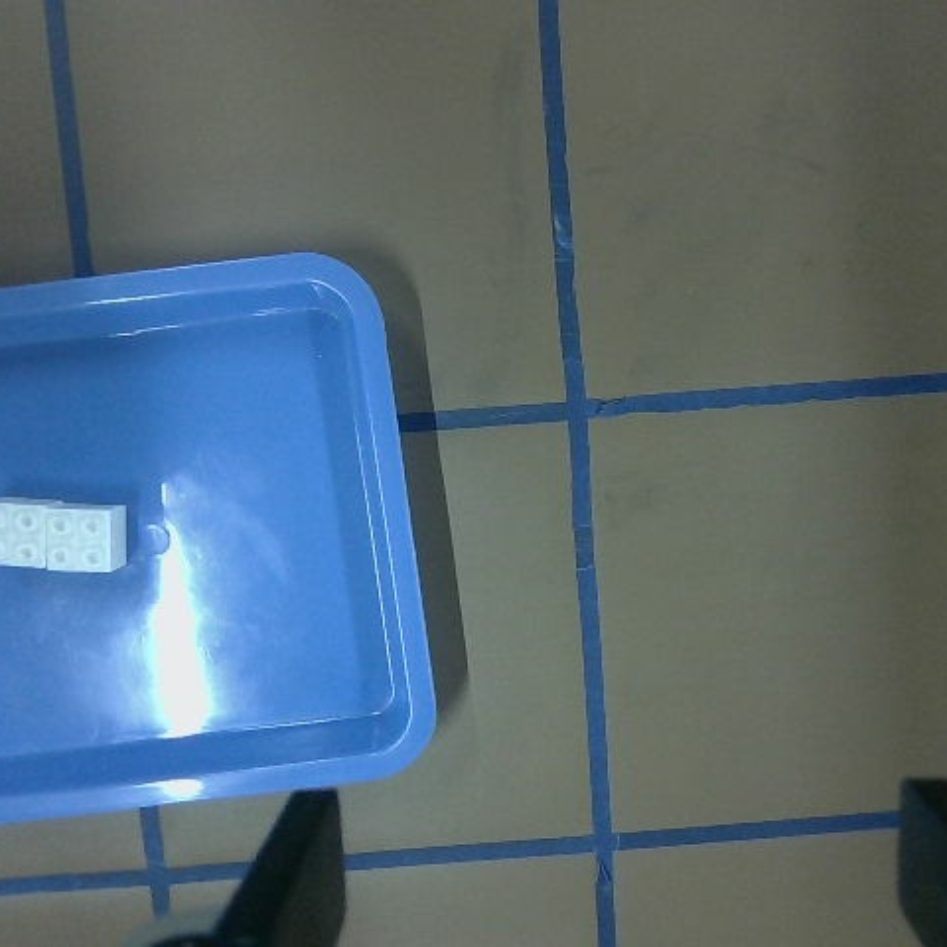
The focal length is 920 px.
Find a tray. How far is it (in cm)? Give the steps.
Location: (216, 395)
Opposite edges: (117, 276), (176, 799)
Size in pixels = √((176 − 117)² + (799 − 276)²) = 526 px
Physical size ≈ 26.5 cm
Depth = focal length × physical size / size in pixels = 920 × 26.5 / 526 = 46.3 cm
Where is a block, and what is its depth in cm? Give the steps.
Location: (83, 533)
Opposite edges: (85, 506), (85, 571)
Size in pixels = 571 − 506 = 65 px
Physical size ≈ 3.3 cm
Depth = focal length × physical size / size in pixels = 920 × 3.3 / 65 = 46.7 cm
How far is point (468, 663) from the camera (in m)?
0.496
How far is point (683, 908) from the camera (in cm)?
51.5
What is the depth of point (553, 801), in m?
0.506
